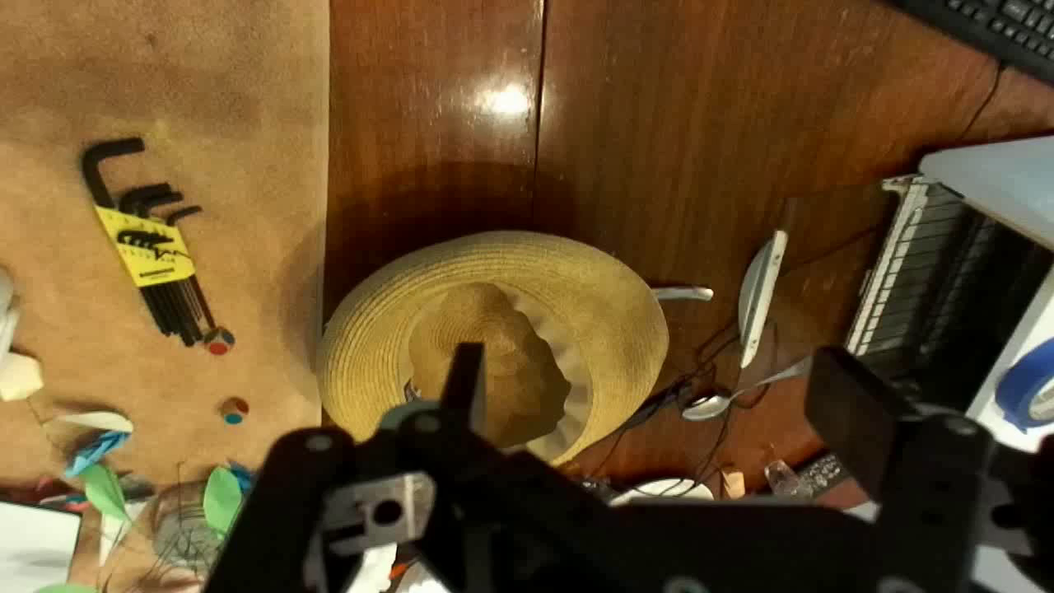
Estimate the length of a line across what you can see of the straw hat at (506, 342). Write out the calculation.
Actual size: about 30.9 cm
Edges: (330, 319), (663, 363)
Size in the image = sqrt((663 - 330)^2 + (363 - 319)^2) = 336 px
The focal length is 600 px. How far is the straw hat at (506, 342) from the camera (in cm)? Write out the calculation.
Distance = focal length * actual size / size in the image = 600 * 30.9 / 336 = 55.2 cm
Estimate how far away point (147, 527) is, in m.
0.675
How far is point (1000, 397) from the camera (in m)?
0.605
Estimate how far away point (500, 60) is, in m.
0.502
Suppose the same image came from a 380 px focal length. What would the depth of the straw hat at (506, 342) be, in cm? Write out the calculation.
Distance = focal length * actual size / size in the image = 380 * 30.9 / 336 = 34.9 cm
